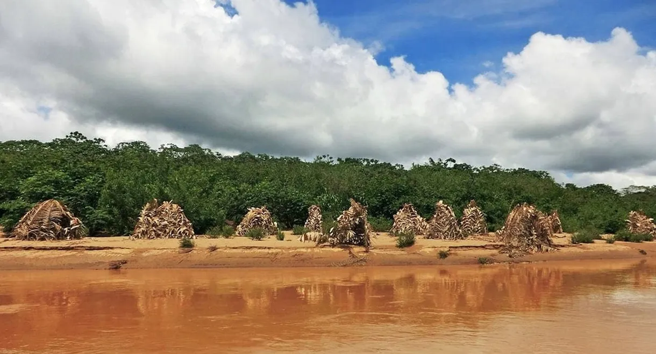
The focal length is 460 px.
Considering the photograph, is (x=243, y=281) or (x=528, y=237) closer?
(x=243, y=281)

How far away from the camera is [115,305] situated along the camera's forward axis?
1027cm

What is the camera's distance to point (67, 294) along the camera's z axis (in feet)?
38.3

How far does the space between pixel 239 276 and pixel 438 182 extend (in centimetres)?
1707

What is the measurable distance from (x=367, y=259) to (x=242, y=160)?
25579 mm

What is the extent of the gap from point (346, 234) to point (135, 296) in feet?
26.6

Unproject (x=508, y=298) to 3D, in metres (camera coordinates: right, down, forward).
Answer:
(4.38, 2.95, 11.06)

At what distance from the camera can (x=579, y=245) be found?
65.4ft

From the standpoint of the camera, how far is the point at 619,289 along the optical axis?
12.2 meters

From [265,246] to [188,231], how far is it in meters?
3.95

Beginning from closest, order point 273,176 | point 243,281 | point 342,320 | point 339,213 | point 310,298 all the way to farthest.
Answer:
point 342,320 < point 310,298 < point 243,281 < point 339,213 < point 273,176

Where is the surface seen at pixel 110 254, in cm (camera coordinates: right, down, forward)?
(-769, 274, 1616)

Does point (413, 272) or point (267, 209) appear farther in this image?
point (267, 209)

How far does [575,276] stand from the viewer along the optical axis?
14.8 meters

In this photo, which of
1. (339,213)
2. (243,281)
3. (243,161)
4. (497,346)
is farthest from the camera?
(243,161)

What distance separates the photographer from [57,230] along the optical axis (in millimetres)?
17609

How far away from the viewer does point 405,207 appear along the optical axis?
71.1 ft

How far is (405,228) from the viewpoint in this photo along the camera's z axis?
20.7m

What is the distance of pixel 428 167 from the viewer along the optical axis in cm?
3809

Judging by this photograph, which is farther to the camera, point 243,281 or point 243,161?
point 243,161

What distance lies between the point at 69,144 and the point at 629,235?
3694 centimetres

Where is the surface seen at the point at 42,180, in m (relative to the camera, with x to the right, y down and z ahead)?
(-12.31, 0.14, 19.69)

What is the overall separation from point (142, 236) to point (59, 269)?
10.7 ft
